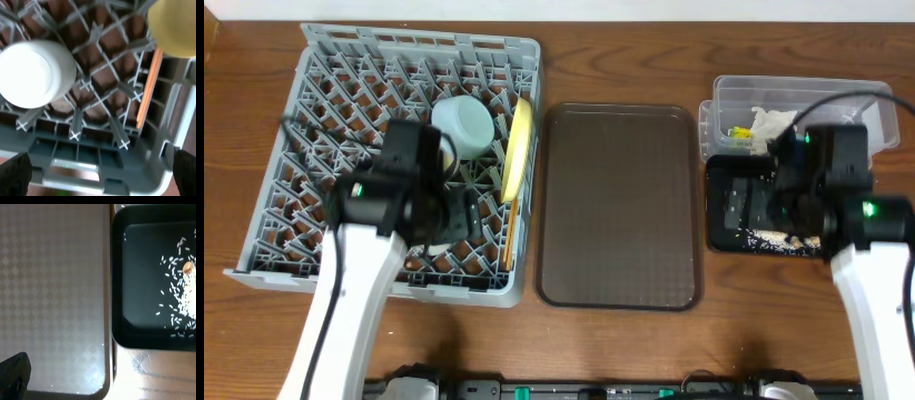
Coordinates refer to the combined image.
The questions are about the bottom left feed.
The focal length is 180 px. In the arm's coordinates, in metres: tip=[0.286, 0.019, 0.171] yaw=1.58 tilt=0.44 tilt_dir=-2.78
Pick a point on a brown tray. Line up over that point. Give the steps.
Brown tray: pixel (28, 286)
Where the gripper would land: (133, 322)
Error right in the image ≈ -0.176 m
Error up in the image ≈ 0.057 m
Image right, in the arm's axes = (cos(yaw), sin(yaw)) = (cos(1.58), sin(1.58)) = (-0.009, 1.000)
Image up, in the arm's axes = (-sin(yaw), cos(yaw)) = (-1.000, -0.009)
Move = error right × image right + error up × image up = -0.176 × (-0.009, 1.000) + 0.057 × (-1.000, -0.009) = (-0.055, -0.177) m
Target = tip + move = (0.286, 0.019) + (-0.055, -0.177) = (0.231, -0.158) m
Length of the move = √((-0.055)² + (-0.177)²) = 0.185 m
Lined up before moving (within 0.02 m)? 0.185 ≥ 0.02, so no
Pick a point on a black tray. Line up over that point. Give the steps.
Black tray: pixel (118, 286)
Where the gripper would land: (133, 322)
Error right in the image ≈ -0.021 m
Error up in the image ≈ 0.055 m
Image right, in the arm's axes = (cos(yaw), sin(yaw)) = (cos(1.58), sin(1.58)) = (-0.009, 1.000)
Image up, in the arm's axes = (-sin(yaw), cos(yaw)) = (-1.000, -0.009)
Move = error right × image right + error up × image up = -0.021 × (-0.009, 1.000) + 0.055 × (-1.000, -0.009) = (-0.055, -0.021) m
Target = tip + move = (0.286, 0.019) + (-0.055, -0.021) = (0.231, -0.002) m
Length of the move = √((-0.055)² + (-0.021)²) = 0.059 m
Lined up before moving (within 0.02 m)? 0.059 ≥ 0.02, so no
